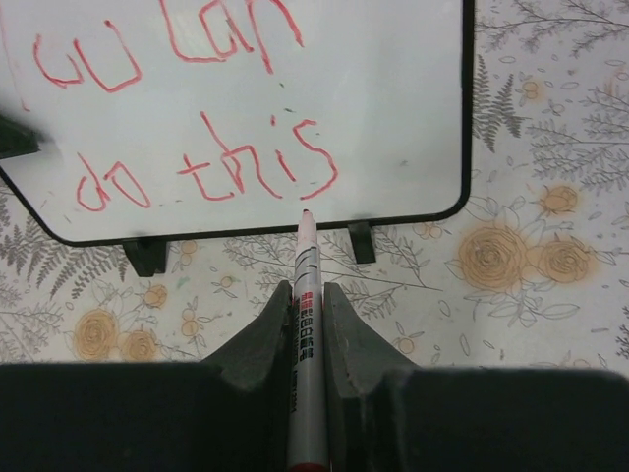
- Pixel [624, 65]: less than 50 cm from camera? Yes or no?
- yes
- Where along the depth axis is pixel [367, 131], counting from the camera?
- 22.2 cm
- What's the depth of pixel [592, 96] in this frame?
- 27.9 cm
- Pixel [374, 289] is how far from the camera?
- 27.8 cm
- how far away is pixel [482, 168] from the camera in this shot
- 28.3 cm
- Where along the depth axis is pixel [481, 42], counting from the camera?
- 30.9 cm
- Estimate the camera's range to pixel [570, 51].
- 29.1 cm
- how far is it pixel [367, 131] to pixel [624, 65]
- 19.5 cm
